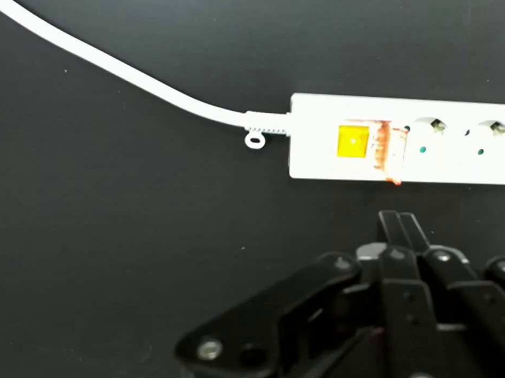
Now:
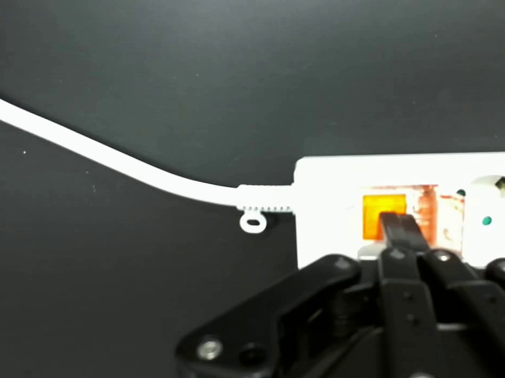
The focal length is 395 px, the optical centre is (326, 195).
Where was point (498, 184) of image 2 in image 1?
[432, 123]
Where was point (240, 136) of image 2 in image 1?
[246, 71]
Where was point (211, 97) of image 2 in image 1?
[225, 37]
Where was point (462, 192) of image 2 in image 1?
[407, 128]
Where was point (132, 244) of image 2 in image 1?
[154, 151]
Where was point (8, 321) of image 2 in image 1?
[46, 207]
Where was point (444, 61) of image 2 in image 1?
[406, 27]
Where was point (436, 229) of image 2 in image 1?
[387, 153]
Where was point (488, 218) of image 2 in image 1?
[424, 148]
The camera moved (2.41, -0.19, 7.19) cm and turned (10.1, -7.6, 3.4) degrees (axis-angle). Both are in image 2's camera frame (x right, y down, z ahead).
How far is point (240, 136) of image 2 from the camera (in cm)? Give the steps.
Match in image 1: (246, 71)
Lens distortion: small
Corrected for the turn = (246, 71) rotated by (-10.1, 7.6, -3.4) degrees = (297, 149)
Disparity in x = 297 - 240 = 57 px
Pixels from centre = 297 - 326 = -29 px
Depth = (focal length * move right - pixels from centre * move ahead) / disparity = (395 * 2.41 - (-29) * 7.19) / 57 = (951.95 - (-208.51)) / 57 = 1160.46 / 57 = 20.4 cm
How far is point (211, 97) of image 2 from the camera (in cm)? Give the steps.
Match in image 1: (225, 37)
Lens distortion: small
Corrected for the turn = (225, 37) rotated by (-10.1, 7.6, -3.4) degrees = (277, 120)
Disparity in x = 277 - 211 = 66 px
Pixels from centre = 277 - 326 = -49 px
Depth = (focal length * move right - pixels from centre * move ahead) / disparity = (395 * 2.41 - (-49) * 7.19) / 66 = (951.95 - (-352.31)) / 66 = 1304.26 / 66 = 19.8 cm
